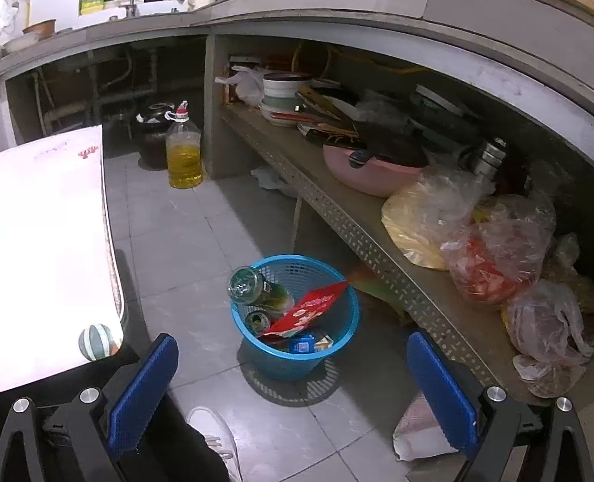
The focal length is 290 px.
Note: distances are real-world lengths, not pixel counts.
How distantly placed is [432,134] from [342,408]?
2.388ft

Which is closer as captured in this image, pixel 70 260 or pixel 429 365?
pixel 429 365

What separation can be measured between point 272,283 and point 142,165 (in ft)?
3.790

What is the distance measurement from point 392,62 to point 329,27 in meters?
0.554

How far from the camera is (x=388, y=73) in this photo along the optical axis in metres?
0.832

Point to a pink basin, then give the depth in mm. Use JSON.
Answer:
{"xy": [368, 174], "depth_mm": 538}

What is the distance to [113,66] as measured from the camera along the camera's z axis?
102.7cm

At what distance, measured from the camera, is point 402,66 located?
726 millimetres

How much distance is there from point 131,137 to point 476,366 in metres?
1.833

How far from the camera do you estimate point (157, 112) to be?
112.6cm

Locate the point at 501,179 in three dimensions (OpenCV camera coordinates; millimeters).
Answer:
(501, -158, 554)

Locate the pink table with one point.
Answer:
(16, 248)

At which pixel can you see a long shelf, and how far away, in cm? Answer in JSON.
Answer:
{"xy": [368, 229], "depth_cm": 50.0}

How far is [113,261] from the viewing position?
0.735ft

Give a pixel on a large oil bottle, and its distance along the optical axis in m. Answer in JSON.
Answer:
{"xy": [185, 155], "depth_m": 1.097}

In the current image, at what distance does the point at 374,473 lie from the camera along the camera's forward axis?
0.462 m

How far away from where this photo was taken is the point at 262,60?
3.202ft

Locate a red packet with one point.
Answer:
(310, 310)

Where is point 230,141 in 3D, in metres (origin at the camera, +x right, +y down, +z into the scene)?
(-0.286, -0.436, 1.159)

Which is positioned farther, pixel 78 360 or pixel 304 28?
pixel 304 28

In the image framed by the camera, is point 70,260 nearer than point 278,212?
Yes

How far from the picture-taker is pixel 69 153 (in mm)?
386

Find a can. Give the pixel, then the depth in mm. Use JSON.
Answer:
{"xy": [258, 320], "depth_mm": 594}
